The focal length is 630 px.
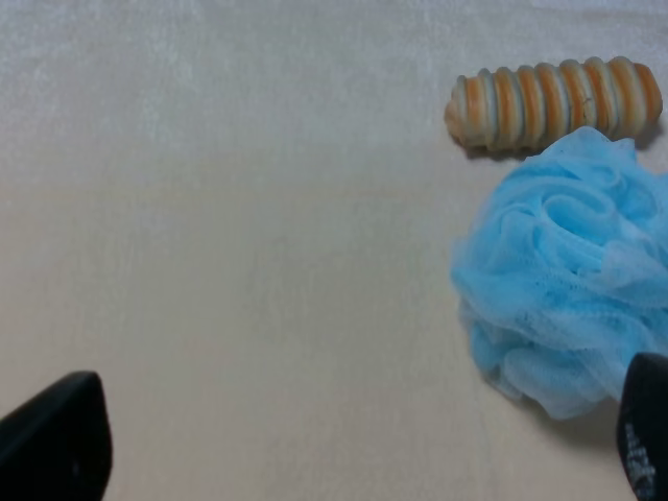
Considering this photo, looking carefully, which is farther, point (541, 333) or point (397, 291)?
point (397, 291)

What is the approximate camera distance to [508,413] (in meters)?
0.344

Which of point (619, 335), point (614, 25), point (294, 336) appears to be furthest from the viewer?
point (614, 25)

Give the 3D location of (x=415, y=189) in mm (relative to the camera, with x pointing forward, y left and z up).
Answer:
(446, -58, 40)

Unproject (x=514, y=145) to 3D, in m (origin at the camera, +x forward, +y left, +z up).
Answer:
(0.451, -0.128, 0.071)

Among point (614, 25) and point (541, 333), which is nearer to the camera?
point (541, 333)

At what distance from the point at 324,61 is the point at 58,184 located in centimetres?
23.0

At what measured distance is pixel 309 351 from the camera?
367mm

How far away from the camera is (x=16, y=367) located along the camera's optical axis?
35.9cm

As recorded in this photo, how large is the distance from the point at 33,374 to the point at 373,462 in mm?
194

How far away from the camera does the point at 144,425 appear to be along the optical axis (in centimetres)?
33.9

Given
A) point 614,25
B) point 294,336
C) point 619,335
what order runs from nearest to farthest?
point 619,335, point 294,336, point 614,25

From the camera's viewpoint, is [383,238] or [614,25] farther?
[614,25]

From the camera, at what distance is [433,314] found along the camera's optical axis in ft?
1.255

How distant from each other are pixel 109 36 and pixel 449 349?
390 millimetres

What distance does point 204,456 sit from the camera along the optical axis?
0.328 meters

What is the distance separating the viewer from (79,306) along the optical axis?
0.384 metres

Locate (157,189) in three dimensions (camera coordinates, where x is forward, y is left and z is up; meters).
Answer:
(0.442, 0.122, 0.040)

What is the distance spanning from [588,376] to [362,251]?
0.162 meters

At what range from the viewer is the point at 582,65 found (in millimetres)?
447

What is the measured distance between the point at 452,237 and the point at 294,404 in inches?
6.05

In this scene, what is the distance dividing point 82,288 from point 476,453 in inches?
9.81

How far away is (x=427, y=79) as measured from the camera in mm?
516
